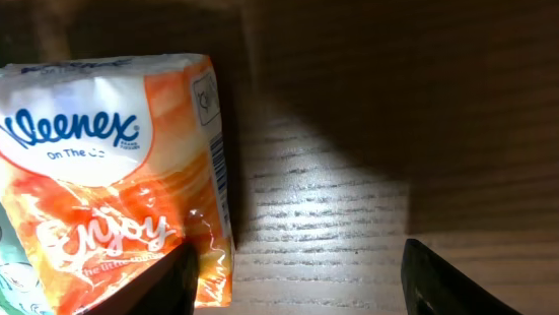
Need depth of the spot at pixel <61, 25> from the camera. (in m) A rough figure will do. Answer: Approximately 0.10 m.
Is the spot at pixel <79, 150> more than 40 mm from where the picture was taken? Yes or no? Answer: yes
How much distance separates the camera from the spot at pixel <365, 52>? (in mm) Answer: I'd estimate 86 mm.
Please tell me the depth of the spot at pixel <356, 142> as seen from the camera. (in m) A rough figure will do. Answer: Close to 0.10 m.
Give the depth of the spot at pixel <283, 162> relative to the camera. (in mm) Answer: The spot at pixel <283, 162> sits about 103 mm away.
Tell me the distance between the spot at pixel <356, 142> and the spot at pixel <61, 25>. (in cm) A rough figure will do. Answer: Just about 9 cm.
